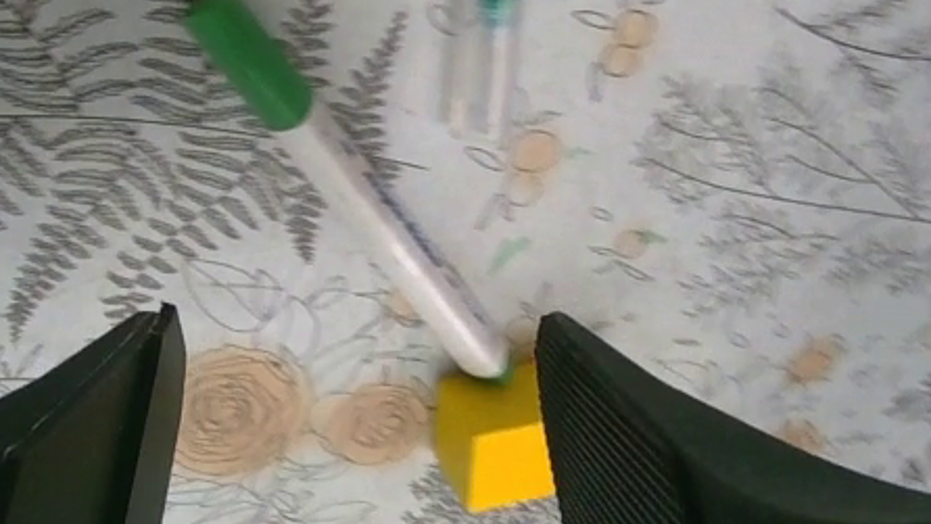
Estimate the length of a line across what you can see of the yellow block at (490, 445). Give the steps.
Actual size ≈ 3.2 cm
Endpoints: (480, 381), (500, 506)
Size in pixels = √((500 - 480)² + (506 - 381)²) = 127 px
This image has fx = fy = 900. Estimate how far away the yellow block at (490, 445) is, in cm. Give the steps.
Distance = focal length × actual size / size in pixels = 900 × 3.2 / 127 = 22.7 cm
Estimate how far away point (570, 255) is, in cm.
23.3
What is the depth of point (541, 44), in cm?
20.6
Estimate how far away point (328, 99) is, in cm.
19.6
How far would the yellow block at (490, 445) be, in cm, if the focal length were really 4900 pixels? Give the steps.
Distance = focal length × actual size / size in pixels = 4900 × 3.2 / 127 = 123.5 cm
